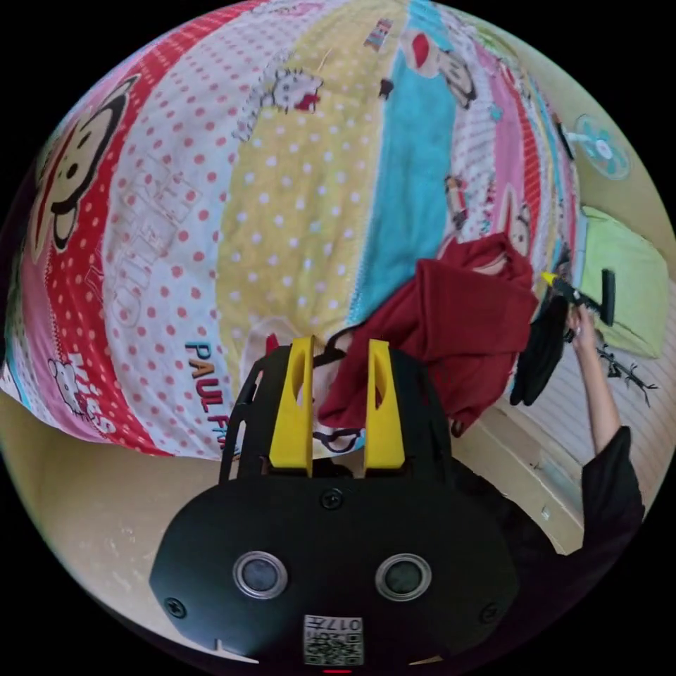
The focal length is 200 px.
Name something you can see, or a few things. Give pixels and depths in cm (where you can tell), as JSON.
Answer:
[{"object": "patterned bedspread", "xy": [282, 197], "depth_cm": 11.0}, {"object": "red long sleeve shirt", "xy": [458, 331]}]

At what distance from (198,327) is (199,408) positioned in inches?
3.15

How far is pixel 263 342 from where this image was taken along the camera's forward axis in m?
0.151

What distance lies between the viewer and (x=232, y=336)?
139mm

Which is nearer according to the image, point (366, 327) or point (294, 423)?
point (294, 423)

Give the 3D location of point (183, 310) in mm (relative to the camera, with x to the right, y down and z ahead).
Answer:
(-112, -24, 115)

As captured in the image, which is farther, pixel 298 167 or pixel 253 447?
pixel 298 167

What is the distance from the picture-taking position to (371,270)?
159mm

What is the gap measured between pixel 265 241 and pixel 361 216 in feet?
0.250

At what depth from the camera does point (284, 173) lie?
10.3 centimetres

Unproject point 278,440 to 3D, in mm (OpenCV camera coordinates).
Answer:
(-23, 36, 67)

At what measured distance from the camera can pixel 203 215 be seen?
9.5cm

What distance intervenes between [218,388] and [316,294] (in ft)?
0.380

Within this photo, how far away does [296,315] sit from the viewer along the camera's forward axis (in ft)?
0.498

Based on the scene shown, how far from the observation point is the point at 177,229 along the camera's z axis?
9.1 cm

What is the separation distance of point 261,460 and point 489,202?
35.6 centimetres

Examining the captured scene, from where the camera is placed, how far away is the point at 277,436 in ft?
0.226

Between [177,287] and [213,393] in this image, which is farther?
[213,393]
